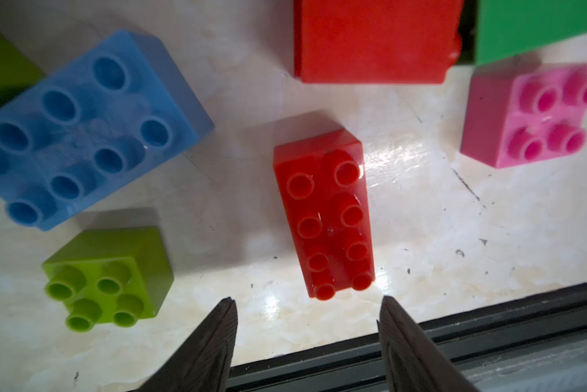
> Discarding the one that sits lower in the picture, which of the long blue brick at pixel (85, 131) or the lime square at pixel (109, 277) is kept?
the long blue brick
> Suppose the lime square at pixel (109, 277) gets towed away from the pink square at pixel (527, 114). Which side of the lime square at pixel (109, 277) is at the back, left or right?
right
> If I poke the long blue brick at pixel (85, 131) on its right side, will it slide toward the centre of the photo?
no
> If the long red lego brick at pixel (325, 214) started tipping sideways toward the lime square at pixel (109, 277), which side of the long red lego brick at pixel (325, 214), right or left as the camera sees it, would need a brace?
left
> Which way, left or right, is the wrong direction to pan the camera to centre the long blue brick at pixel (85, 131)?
right
